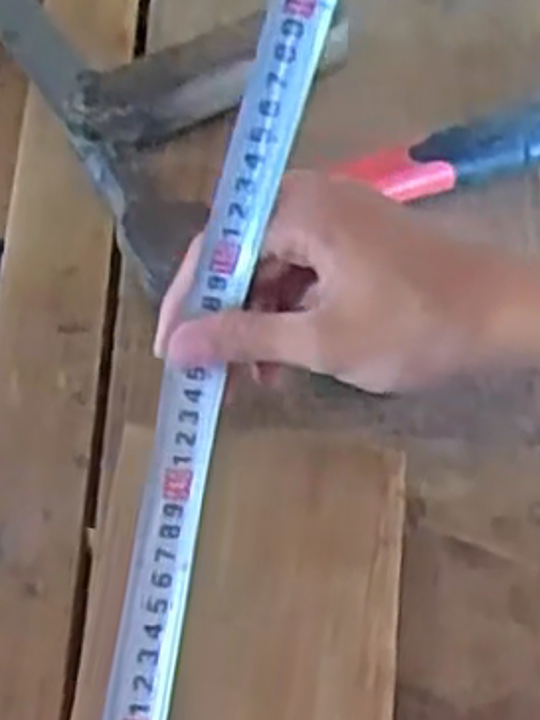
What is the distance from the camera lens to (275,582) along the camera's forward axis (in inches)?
17.52

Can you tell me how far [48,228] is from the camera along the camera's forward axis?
1.935ft

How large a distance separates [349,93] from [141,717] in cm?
37.5

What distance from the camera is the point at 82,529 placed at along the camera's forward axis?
1.653 feet

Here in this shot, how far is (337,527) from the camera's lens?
462mm

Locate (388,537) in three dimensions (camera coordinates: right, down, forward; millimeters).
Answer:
(45, 68, 456)

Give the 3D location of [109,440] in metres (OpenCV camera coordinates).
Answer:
(-0.072, 0.036, 0.535)

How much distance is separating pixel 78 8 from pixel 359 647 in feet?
1.396

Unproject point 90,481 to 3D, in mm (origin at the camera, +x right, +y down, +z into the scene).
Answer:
(-79, 53, 521)

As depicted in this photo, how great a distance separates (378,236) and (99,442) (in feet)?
0.529

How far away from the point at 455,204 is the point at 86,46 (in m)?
0.236

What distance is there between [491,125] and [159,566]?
0.286 metres

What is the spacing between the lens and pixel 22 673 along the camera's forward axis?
46.2 centimetres

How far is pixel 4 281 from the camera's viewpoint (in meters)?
0.572

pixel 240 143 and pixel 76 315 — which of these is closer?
pixel 240 143

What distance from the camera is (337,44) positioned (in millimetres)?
647

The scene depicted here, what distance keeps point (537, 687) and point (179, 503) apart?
0.159 metres

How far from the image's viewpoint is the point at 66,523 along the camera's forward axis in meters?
0.504

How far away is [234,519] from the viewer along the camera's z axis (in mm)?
457

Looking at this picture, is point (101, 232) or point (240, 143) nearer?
point (240, 143)
